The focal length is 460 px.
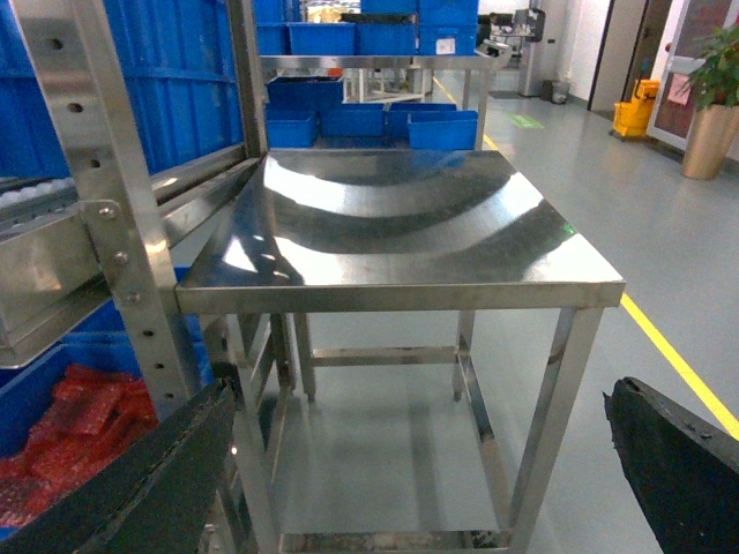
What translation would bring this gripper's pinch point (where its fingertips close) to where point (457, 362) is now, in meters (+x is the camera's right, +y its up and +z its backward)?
(0.232, -0.208, -1.299)

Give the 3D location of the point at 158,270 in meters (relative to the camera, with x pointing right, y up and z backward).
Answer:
(-0.237, 0.017, -0.501)

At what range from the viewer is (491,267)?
1.959 ft

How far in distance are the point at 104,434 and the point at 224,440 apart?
921 millimetres

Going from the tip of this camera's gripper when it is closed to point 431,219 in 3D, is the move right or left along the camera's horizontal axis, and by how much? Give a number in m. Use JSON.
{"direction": "right", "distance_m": 0.076}

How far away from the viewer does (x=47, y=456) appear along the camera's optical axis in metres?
0.79

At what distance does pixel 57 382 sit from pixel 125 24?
712 millimetres

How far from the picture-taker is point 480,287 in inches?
22.06

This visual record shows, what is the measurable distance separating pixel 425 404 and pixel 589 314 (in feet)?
3.12

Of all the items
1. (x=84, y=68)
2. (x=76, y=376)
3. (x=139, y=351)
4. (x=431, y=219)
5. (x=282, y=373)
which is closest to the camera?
(x=84, y=68)

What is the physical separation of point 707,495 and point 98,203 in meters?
0.50

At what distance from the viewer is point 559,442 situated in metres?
0.72

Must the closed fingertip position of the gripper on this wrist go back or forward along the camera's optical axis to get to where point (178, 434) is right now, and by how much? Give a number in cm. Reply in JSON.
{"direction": "back", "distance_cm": 2.3}

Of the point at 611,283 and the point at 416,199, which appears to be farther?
the point at 416,199

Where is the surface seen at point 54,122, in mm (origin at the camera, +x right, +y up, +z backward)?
(-282, 143, -403)

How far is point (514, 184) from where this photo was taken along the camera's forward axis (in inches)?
34.85

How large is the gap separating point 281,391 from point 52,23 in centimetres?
117.2

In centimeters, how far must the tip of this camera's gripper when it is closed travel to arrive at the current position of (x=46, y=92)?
44.8

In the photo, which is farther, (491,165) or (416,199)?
(491,165)

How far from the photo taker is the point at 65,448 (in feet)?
2.66

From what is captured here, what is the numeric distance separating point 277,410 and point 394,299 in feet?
2.99

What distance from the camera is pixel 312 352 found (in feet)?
4.50

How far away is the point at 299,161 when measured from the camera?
1.03 metres

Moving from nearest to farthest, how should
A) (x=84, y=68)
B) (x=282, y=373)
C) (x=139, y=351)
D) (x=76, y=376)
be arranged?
(x=84, y=68)
(x=139, y=351)
(x=76, y=376)
(x=282, y=373)

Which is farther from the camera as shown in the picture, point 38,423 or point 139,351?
point 38,423

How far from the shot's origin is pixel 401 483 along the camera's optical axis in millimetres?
1220

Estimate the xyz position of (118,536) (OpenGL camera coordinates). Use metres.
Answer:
(-0.034, -0.033, -0.061)
